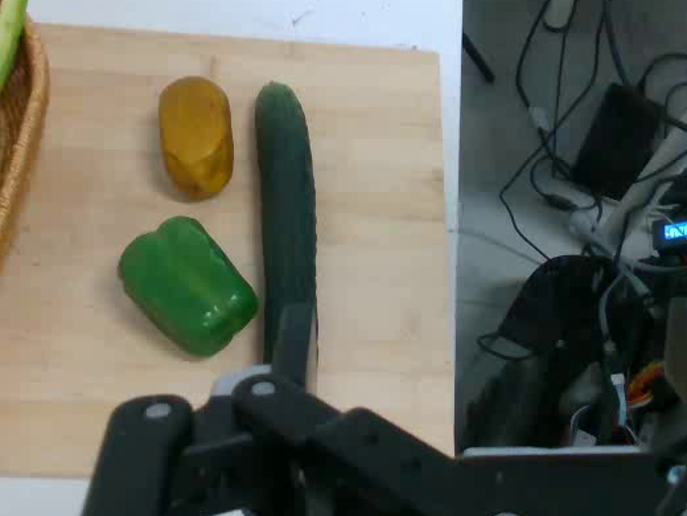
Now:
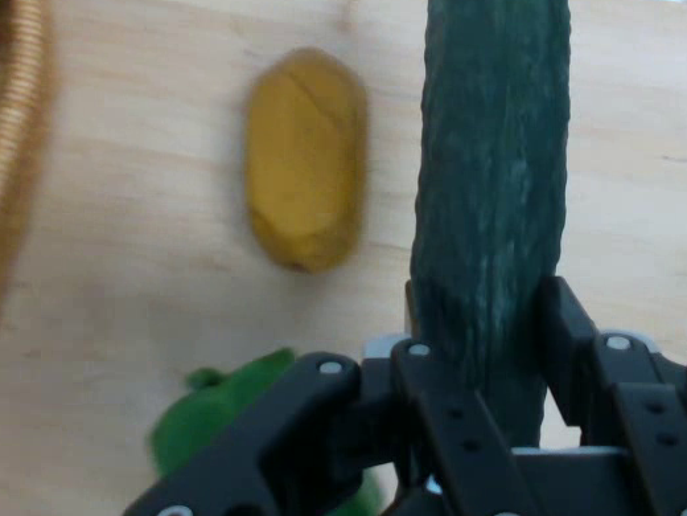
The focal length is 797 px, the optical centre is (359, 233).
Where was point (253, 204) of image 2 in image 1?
[166, 151]
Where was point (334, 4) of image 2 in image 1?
[205, 65]
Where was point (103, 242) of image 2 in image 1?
[78, 199]
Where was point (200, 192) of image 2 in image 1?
[135, 167]
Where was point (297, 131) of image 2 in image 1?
[189, 110]
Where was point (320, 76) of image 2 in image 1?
[198, 84]
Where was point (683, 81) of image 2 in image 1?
[407, 87]
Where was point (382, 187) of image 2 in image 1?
[243, 155]
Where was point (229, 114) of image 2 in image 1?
[148, 125]
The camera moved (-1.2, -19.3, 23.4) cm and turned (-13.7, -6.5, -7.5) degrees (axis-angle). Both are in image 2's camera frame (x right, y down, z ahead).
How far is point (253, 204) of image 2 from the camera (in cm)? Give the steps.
In image 1: (166, 151)
Lens distortion: small
With the camera's turn undone = (166, 151) rotated by (13.7, 6.5, 7.5) degrees = (277, -66)
Disparity in y = -66 - 204 = -270 px
Pixels from centre = -66 - 233 = -299 px
Depth = (focal length * move down - pixels from centre * move ahead) / disparity = (797 * (-19.3) - (-299) * 23.4) / (-270) = (-15382.1 - (-6996.6)) / (-270) = -8385.5 / (-270) = 31.1 cm
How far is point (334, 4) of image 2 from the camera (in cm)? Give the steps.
In image 1: (205, 65)
Lens distortion: small
With the camera's turn undone = (205, 65) rotated by (13.7, 6.5, 7.5) degrees = (326, -159)
Disparity in y = -159 - 4 = -163 px
Pixels from centre = -159 - 233 = -392 px
Depth = (focal length * move down - pixels from centre * move ahead) / disparity = (797 * (-19.3) - (-392) * 23.4) / (-163) = (-15382.1 - (-9172.8)) / (-163) = -6209.3 / (-163) = 38.1 cm
